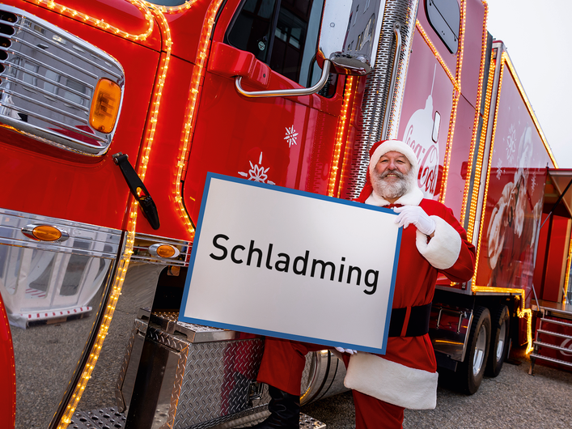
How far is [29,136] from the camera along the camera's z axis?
121 cm

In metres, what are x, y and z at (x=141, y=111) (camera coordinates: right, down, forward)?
(-0.53, -0.37, 1.51)

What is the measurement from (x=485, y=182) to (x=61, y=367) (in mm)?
3550

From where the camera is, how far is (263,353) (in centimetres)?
197

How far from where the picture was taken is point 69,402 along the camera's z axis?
1396 mm

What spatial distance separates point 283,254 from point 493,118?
2992 mm

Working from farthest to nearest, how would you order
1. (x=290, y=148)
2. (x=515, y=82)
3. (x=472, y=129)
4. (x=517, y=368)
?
(x=517, y=368) > (x=515, y=82) > (x=472, y=129) > (x=290, y=148)

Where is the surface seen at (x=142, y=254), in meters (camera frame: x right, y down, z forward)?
(-0.53, 0.15, 1.54)

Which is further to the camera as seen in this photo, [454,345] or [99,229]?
[454,345]

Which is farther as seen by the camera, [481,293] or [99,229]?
[481,293]

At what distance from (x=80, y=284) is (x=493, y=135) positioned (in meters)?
3.64

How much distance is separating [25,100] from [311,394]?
1.93m

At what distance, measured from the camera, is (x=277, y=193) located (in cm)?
174

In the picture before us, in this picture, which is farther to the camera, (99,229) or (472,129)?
(472,129)

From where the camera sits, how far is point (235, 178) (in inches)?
65.2

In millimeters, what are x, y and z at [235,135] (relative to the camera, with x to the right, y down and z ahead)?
(-223, -344, 1821)

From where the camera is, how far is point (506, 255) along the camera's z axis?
14.5ft

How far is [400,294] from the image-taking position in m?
1.98

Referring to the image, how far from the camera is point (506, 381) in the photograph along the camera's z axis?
5059 millimetres

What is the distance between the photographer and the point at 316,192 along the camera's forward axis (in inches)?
87.0

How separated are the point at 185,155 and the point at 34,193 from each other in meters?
0.56

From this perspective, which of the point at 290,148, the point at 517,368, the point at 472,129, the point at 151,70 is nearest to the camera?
the point at 151,70

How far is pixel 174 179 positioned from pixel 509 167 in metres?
3.83
